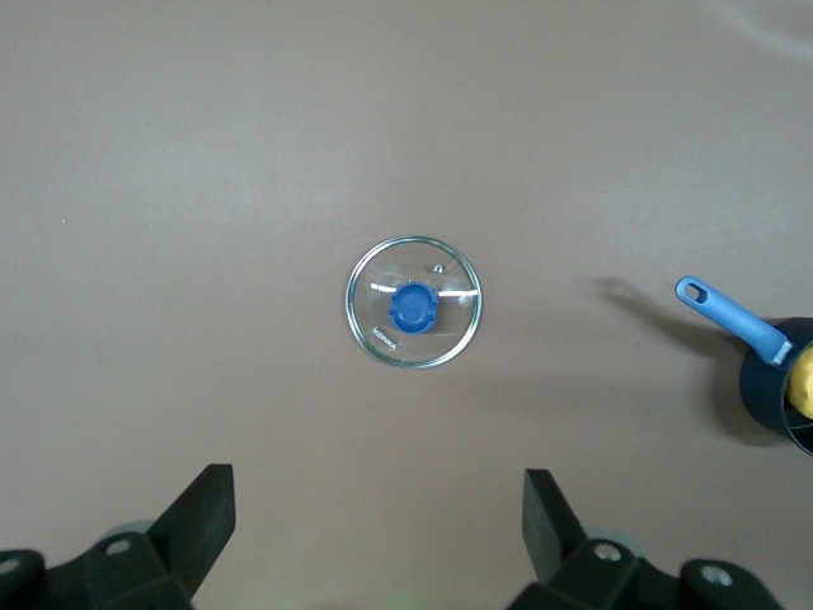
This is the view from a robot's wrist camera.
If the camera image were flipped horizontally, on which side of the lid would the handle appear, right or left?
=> Left
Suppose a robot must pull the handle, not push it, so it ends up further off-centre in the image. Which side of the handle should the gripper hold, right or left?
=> Right
